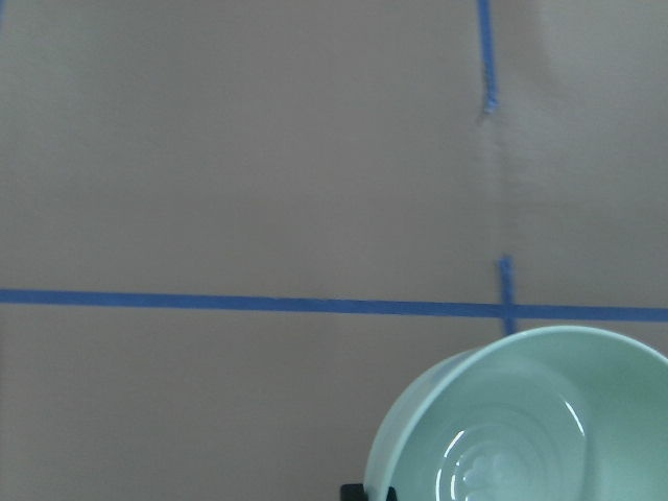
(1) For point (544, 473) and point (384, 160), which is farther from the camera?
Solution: point (384, 160)
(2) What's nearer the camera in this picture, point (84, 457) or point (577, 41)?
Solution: point (84, 457)
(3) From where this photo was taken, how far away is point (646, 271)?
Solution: 35.3 cm
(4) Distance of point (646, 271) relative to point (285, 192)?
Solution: 27.3 cm
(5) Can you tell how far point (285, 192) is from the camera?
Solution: 37.0 cm
